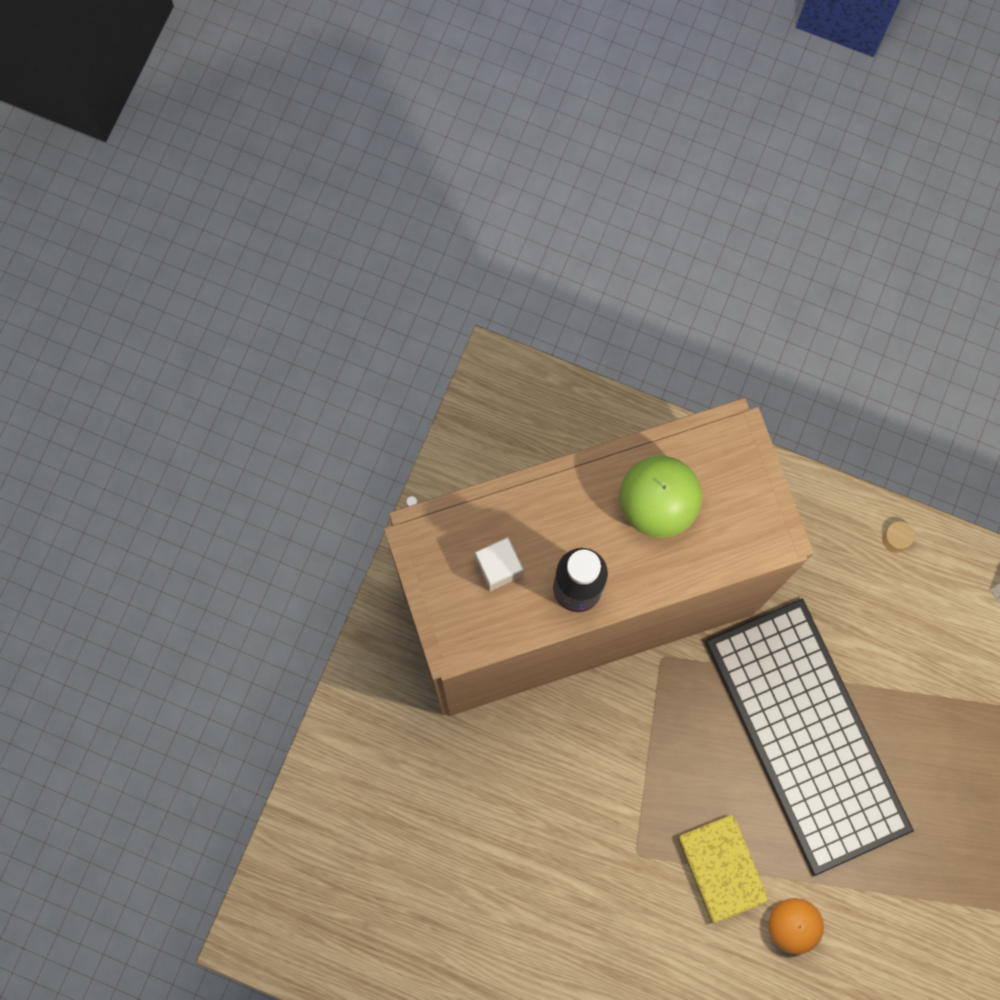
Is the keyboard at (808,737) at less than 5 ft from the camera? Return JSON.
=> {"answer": false}
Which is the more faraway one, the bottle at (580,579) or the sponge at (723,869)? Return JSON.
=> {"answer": "sponge"}
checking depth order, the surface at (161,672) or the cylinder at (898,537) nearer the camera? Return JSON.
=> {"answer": "cylinder at (898,537)"}
